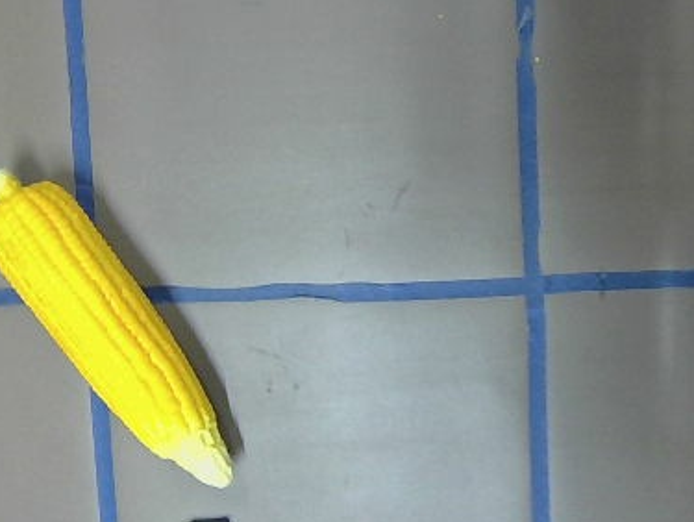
Pixel (x=152, y=360) is at a depth of 44.9 centimetres.
From the viewpoint of this photo, pixel (x=287, y=60) is 45.9 centimetres away.
A string stretched from pixel (x=437, y=265) to pixel (x=235, y=36) would measure 16.4 centimetres.
A straight line from pixel (x=280, y=147) to pixel (x=287, y=60) would be 4.7 centimetres long.
Relative to the camera, pixel (x=210, y=467) sits at a depth of 46.2 centimetres.
The estimated depth of pixel (x=280, y=147) from the camera is 46.6 centimetres.
